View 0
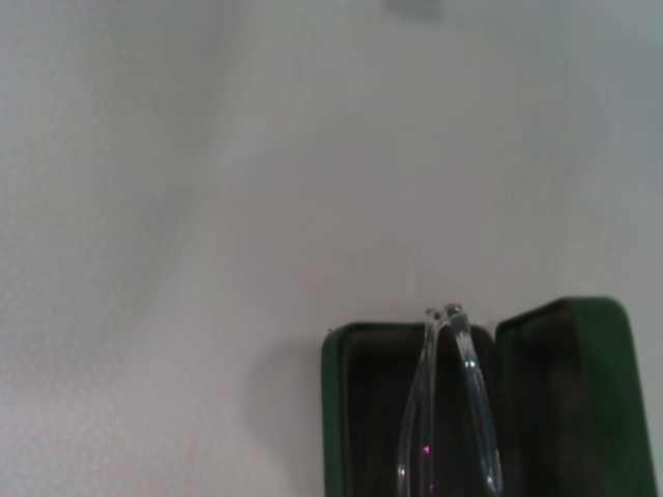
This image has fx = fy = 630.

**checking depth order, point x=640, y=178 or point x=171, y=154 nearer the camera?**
Point x=171, y=154.

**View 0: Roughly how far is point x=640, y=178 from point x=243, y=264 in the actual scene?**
~8.6 inches.

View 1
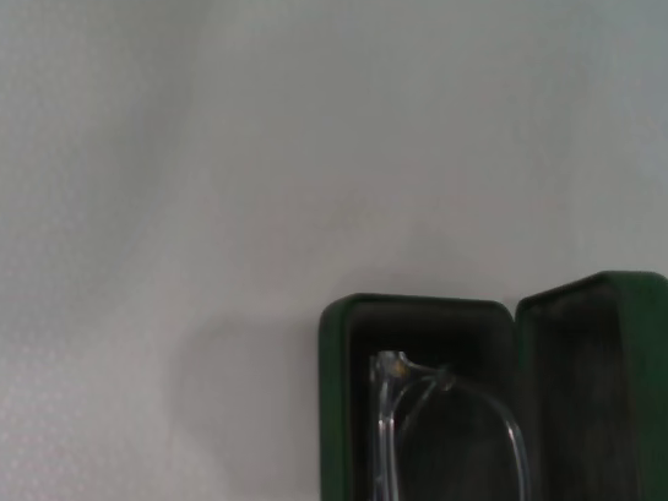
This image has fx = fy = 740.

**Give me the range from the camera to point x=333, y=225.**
~9.5 inches.

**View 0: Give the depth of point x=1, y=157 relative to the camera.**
~7.8 inches.

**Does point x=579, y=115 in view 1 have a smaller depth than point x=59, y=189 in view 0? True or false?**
False.

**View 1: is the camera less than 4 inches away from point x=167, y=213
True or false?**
False.

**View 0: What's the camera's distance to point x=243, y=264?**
~8.7 inches.

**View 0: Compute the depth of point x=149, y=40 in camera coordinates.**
~9.2 inches.

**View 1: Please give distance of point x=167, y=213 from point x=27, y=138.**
~1.6 inches.

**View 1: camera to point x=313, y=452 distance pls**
~8.7 inches.

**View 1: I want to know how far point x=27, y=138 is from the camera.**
~8.0 inches.

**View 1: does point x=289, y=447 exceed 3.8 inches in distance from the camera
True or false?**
True.

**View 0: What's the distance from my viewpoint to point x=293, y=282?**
~9.0 inches.

